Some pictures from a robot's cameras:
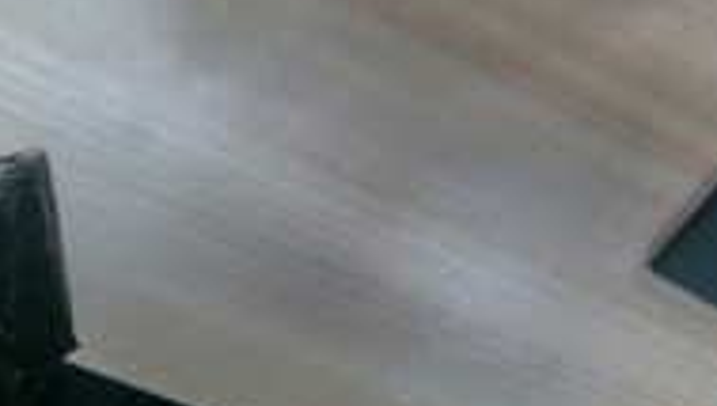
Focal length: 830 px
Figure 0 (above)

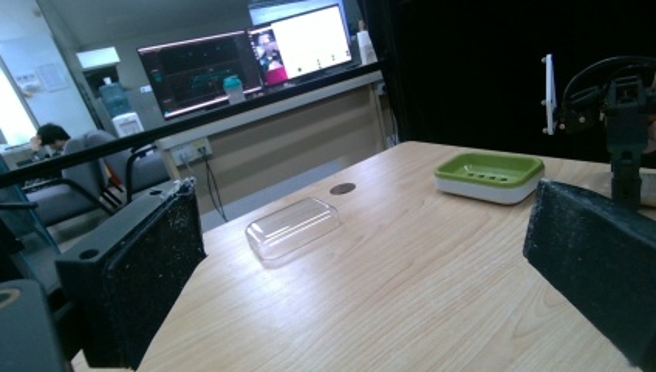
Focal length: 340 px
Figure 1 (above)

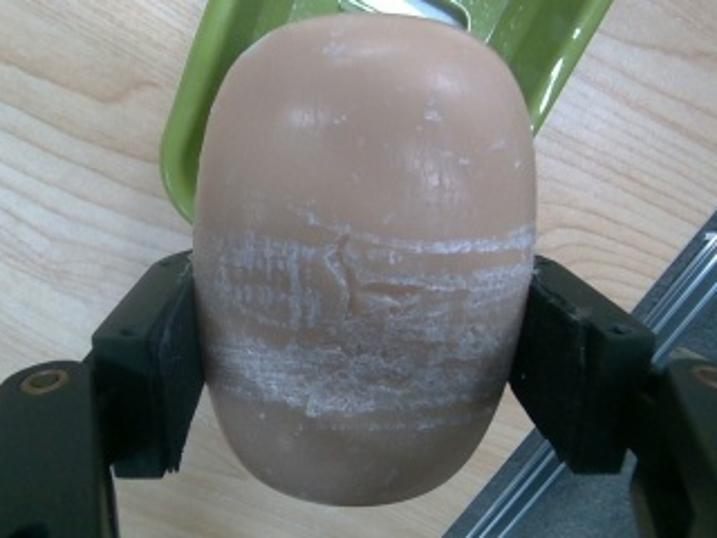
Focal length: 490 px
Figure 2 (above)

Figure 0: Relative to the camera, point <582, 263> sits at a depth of 134 mm.
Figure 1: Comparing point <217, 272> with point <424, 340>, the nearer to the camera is point <424, 340>.
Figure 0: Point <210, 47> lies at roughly 120 mm from the camera.
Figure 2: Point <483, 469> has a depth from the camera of 221 mm.
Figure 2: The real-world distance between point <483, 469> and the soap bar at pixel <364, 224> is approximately 188 mm.
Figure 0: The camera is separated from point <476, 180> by 128 mm.
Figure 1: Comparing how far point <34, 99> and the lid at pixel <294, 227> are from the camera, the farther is point <34, 99>.
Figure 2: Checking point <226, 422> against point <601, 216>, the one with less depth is point <226, 422>.
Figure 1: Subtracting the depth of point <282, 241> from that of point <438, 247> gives -106 mm.
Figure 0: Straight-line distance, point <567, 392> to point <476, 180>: 46 mm.
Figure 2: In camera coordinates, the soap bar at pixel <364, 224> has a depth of 69 mm.
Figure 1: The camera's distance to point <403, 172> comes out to 646 mm.
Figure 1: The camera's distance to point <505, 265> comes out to 345 mm.
